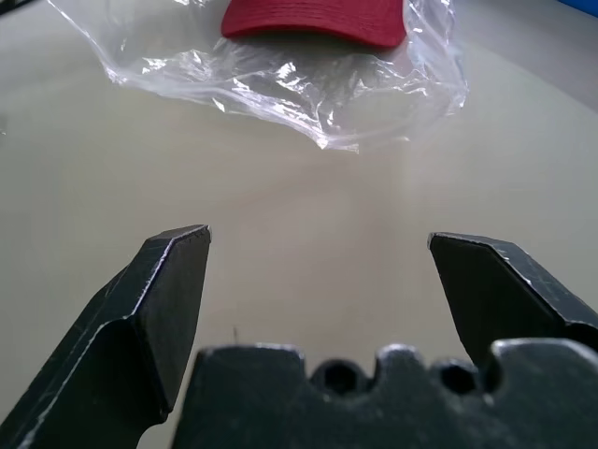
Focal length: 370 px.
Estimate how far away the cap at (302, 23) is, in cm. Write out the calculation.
Actual size ≈ 12.6 cm
Edge pixels: (221, 23), (403, 23)
Apparent size = 403 - 221 = 182 px
Distance from the camera = focal length * actual size / apparent size = 370 * 12.6 / 182 = 25.6 cm
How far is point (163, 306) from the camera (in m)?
0.067
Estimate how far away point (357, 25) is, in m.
0.237
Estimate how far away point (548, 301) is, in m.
0.061
